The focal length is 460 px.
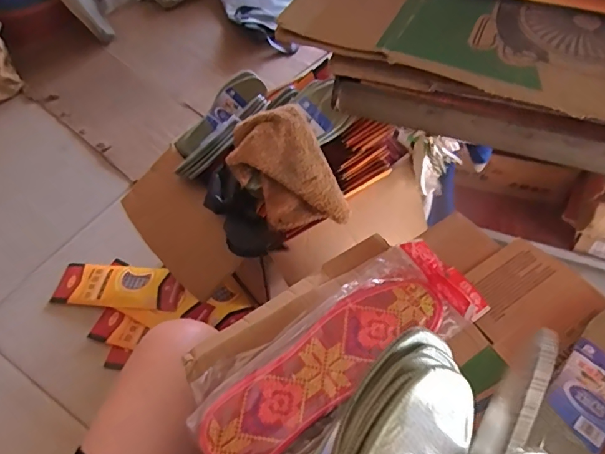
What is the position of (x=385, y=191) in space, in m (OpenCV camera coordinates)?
(0.166, -0.072, 0.913)

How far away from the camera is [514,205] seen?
103.3 cm

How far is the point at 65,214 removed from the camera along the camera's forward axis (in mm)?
1198

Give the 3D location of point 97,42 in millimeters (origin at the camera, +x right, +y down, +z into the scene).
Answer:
(-706, -635, 1570)

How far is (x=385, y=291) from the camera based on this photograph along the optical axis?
0.454m

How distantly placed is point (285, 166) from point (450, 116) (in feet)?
1.322

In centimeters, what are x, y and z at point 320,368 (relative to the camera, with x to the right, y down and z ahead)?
(1.7, 12.9, 41.6)

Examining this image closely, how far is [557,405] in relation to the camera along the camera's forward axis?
41.3 cm

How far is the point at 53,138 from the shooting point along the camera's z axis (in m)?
1.341

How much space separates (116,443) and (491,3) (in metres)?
0.520

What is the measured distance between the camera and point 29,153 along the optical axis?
132.4 centimetres

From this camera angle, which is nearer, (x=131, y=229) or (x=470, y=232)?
(x=470, y=232)

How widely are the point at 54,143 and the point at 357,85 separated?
1.285m

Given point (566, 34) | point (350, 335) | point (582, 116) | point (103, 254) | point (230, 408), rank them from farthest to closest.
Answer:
point (103, 254), point (350, 335), point (230, 408), point (566, 34), point (582, 116)

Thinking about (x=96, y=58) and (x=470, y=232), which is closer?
(x=470, y=232)

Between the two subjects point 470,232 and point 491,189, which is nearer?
point 470,232

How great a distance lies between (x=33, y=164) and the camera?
1.314 m

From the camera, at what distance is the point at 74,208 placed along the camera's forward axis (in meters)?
1.202

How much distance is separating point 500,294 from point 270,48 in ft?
4.360

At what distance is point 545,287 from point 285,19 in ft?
1.293

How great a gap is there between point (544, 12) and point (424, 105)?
112 millimetres

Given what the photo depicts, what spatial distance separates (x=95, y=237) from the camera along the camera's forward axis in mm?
1153

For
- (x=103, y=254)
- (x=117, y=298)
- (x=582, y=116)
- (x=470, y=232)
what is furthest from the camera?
(x=103, y=254)
